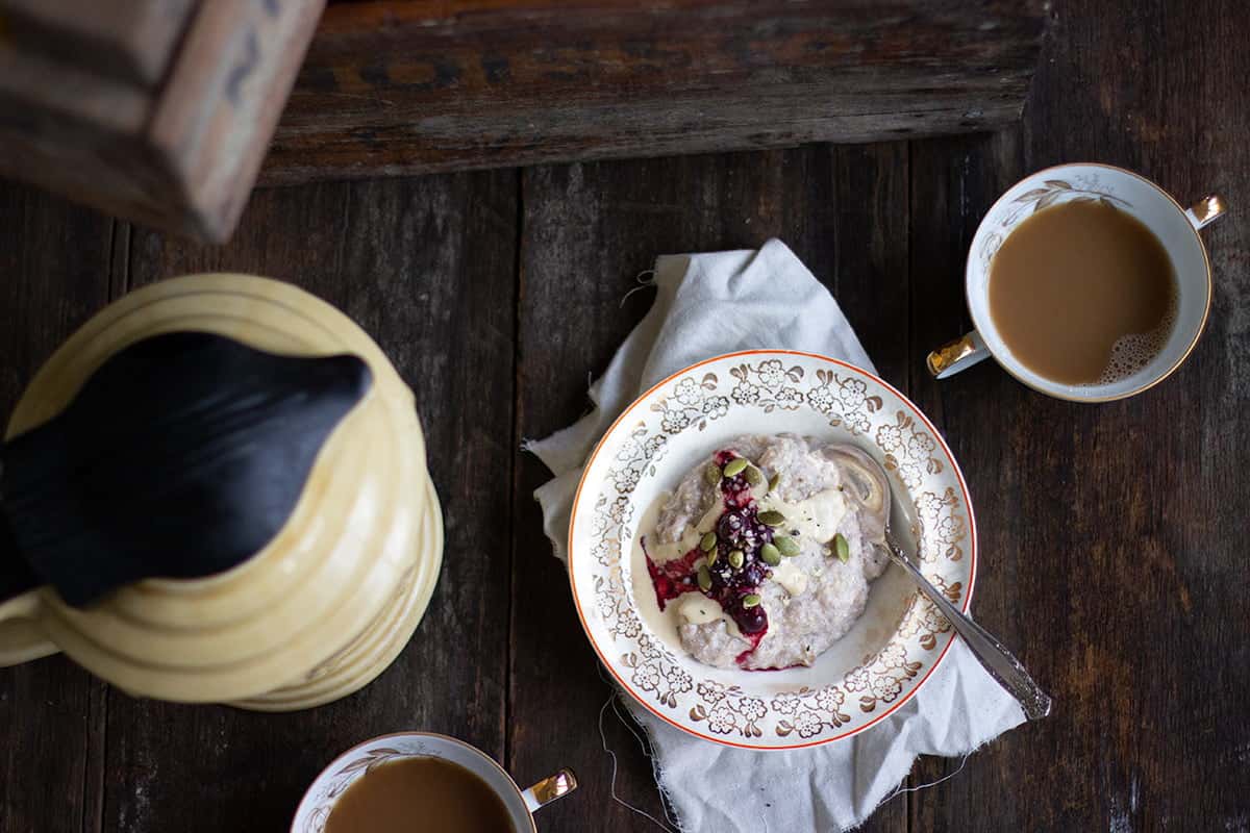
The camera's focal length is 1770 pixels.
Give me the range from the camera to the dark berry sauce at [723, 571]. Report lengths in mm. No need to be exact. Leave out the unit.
854

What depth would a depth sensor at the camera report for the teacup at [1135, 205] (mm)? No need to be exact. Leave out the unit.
894

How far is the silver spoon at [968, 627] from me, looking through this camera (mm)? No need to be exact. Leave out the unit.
849

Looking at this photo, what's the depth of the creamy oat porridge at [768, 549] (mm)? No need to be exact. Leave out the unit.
850

